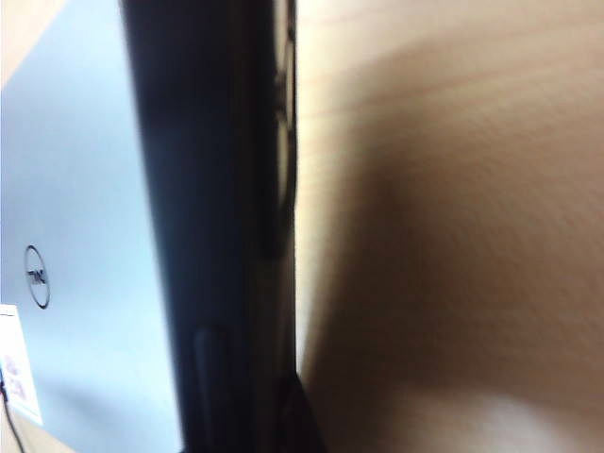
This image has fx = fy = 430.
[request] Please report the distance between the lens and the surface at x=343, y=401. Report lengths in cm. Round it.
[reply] 14 centimeters.
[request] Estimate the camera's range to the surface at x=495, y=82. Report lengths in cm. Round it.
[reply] 10 centimeters.
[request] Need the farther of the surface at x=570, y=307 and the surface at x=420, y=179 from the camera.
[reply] The surface at x=420, y=179.
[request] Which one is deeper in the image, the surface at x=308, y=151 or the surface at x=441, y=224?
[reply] The surface at x=308, y=151.
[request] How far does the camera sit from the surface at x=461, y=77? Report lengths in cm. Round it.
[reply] 10 centimeters.
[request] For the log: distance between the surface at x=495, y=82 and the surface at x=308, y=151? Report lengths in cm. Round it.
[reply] 6 centimeters.
